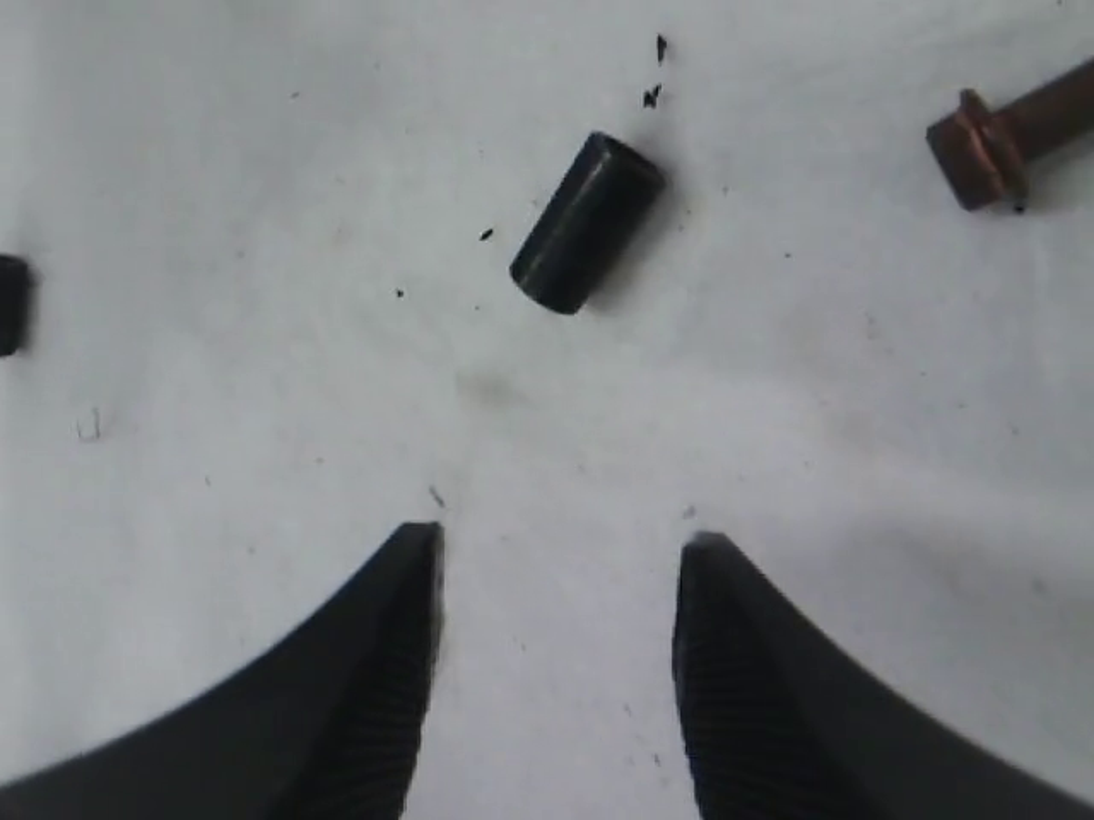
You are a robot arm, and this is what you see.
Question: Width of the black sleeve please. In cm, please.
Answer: Roughly 2.0 centimeters.

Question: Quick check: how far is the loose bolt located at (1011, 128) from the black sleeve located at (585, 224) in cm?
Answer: 8.1 centimeters or so.

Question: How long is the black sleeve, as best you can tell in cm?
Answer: About 3.9 centimeters.

